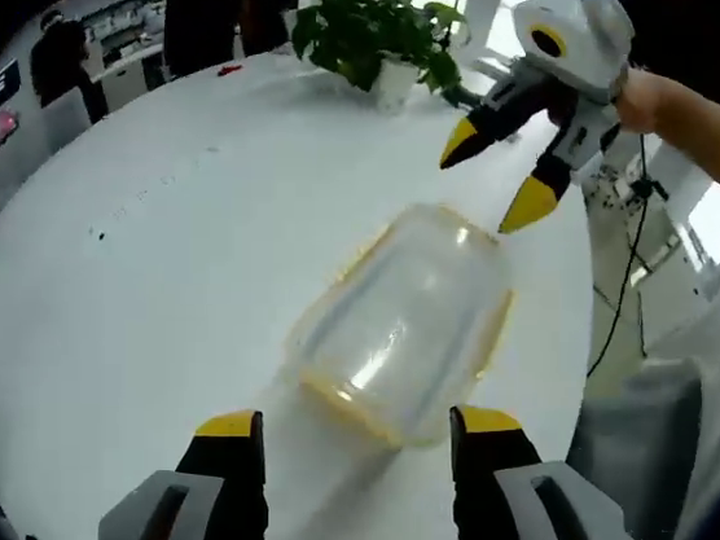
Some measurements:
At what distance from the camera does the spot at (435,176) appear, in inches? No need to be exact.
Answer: 15 in
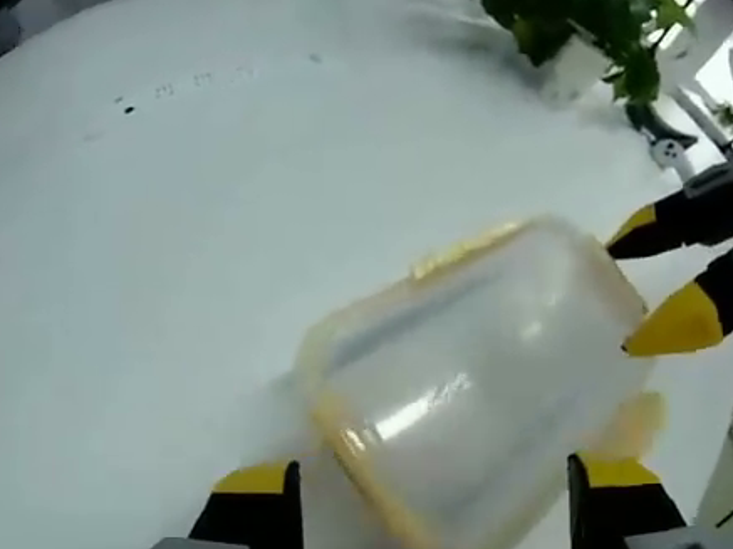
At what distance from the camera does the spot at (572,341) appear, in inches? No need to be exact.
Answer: 9 in
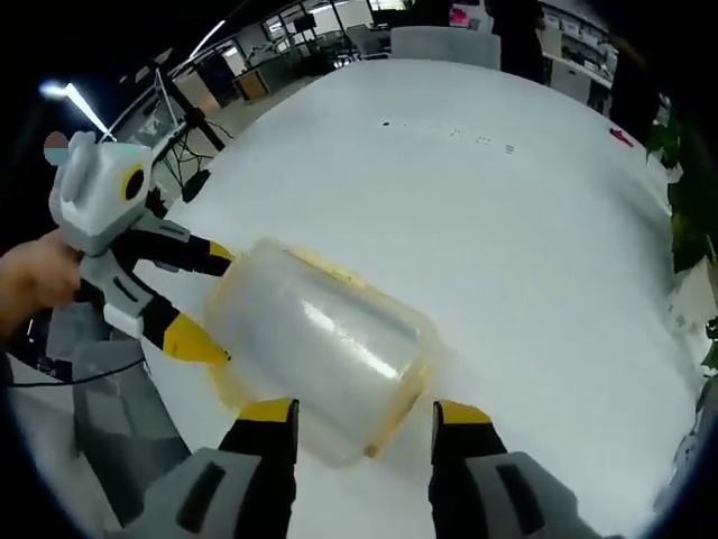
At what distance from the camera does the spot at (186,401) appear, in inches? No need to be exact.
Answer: 9 in
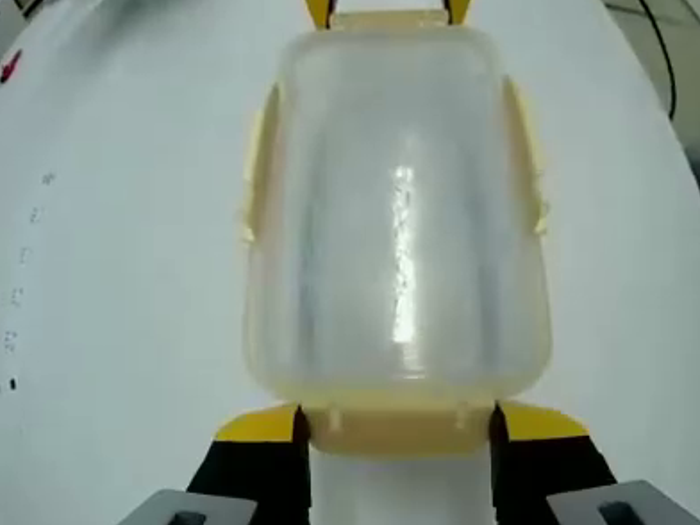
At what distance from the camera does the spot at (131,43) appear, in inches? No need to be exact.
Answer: 14 in
